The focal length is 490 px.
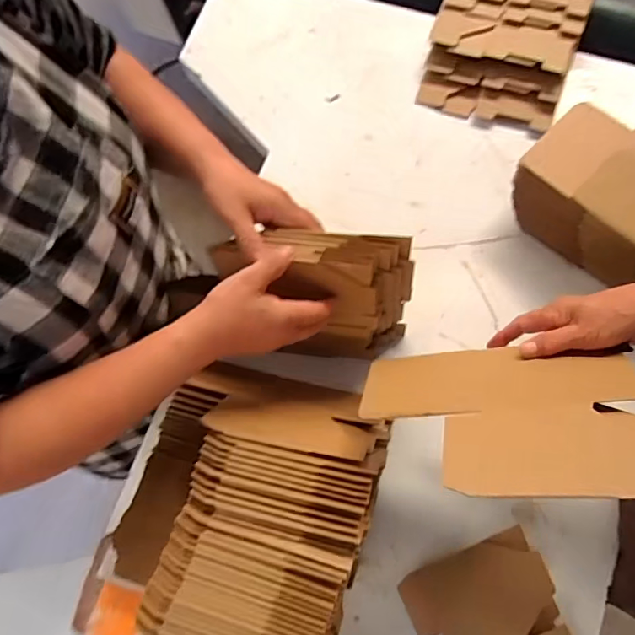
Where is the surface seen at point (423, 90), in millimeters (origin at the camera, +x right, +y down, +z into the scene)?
(166, -337, 782)

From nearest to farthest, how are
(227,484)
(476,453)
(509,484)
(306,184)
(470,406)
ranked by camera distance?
(509,484), (476,453), (470,406), (227,484), (306,184)

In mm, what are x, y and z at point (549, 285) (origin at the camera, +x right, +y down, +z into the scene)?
(319, -42, 652)

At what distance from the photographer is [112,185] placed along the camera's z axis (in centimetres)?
46.5

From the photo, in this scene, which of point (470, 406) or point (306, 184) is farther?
point (306, 184)

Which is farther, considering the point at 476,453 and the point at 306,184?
the point at 306,184

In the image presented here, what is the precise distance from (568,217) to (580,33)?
321mm

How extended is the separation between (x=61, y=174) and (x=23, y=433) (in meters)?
0.203

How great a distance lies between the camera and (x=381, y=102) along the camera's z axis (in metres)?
0.792

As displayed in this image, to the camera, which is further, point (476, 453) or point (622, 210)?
point (622, 210)

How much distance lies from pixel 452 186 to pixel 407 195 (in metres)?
0.067

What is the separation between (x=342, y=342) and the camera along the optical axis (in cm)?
62.6

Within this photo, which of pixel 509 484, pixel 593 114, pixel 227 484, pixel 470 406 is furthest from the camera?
pixel 593 114

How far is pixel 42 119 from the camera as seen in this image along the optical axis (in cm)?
42.4

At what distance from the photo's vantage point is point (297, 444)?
0.455 metres

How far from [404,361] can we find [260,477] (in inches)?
7.14

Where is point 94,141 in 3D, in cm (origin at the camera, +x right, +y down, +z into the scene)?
(-18.1, -14.1, 45.6)

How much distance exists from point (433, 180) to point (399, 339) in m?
0.252

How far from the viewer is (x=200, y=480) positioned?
0.453 m

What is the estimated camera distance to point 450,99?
0.772 m

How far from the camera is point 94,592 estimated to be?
1.785ft

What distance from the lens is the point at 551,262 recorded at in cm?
66.6

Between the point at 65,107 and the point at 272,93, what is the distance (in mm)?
434
